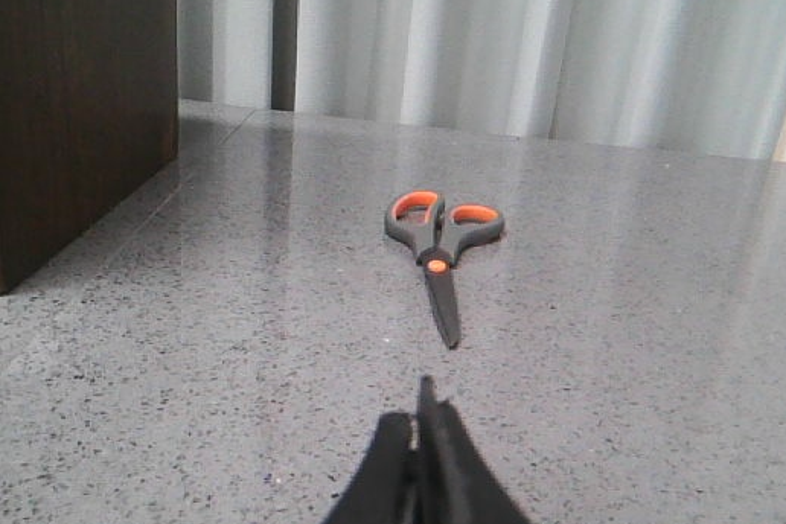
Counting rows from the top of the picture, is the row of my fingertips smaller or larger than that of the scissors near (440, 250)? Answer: larger
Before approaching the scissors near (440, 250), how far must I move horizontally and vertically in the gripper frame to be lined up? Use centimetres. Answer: right: 1.4cm, down: 7.8cm
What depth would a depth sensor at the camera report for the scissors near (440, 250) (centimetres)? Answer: approximately 44.0cm
